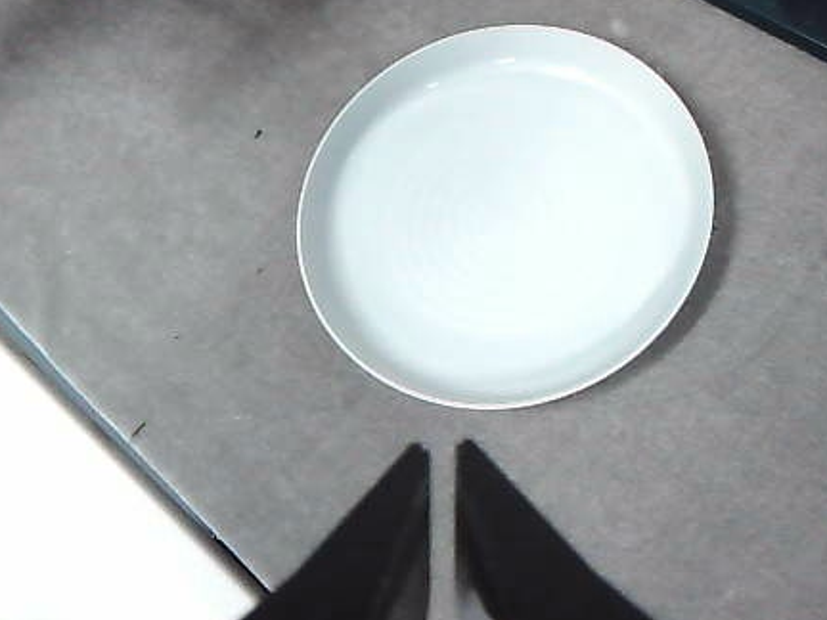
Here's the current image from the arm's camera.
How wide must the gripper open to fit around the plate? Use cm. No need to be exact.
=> ~19 cm
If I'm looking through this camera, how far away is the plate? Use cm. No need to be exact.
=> ~39 cm
